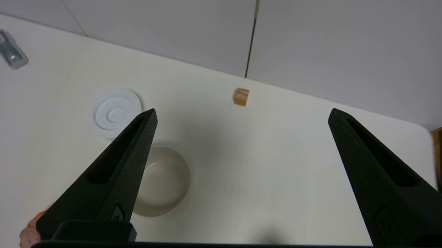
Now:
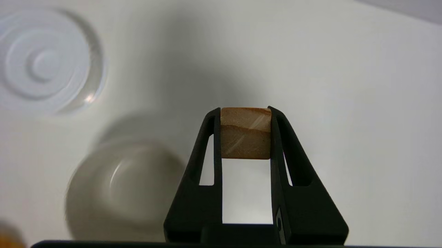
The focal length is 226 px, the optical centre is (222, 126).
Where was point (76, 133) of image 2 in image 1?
hidden
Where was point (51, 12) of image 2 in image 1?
[123, 90]
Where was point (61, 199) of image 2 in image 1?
hidden
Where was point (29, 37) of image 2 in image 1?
[110, 101]
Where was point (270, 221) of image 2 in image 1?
[236, 210]
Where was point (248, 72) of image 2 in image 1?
[225, 122]
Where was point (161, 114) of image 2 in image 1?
[174, 143]
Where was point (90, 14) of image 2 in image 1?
[141, 91]
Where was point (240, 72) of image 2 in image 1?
[221, 122]
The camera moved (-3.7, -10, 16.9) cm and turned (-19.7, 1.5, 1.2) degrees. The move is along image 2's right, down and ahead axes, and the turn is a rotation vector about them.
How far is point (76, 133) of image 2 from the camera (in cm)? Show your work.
In image 1: hidden, so can't triangulate
Depth: about 25.0 cm
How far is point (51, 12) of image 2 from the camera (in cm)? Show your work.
In image 1: (123, 90)
Lens distortion: small
With the camera's turn undone = (123, 90) rotated by (19.7, -1.5, -1.2) degrees = (101, 4)
Disparity in x = 101 - 51 = 50 px
Pixels from centre = 101 - 222 = -121 px
Depth = (focal length * move right - pixels from centre * move ahead) / disparity = (226 * (-3.7) - (-121) * 16.9) / 50 = (-836.2 - (-2044.9)) / 50 = 1208.7 / 50 = 24.2 cm
